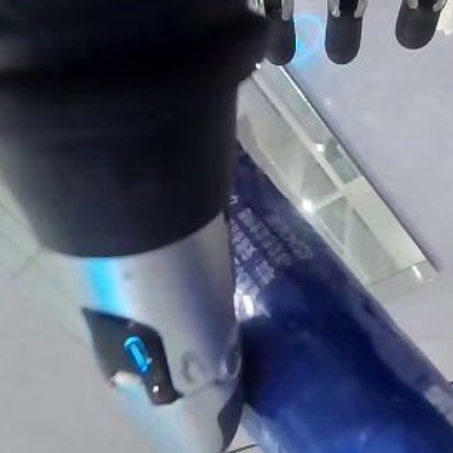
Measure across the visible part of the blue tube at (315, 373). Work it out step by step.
Actual size: about 3.7 cm
Opposite edges: (249, 432), (384, 313)
Size in the image = sqrt((384 - 249)^2 + (432 - 313)^2) = 180 px
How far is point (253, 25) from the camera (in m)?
0.06
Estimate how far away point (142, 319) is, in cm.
7.1
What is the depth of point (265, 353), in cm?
8.8
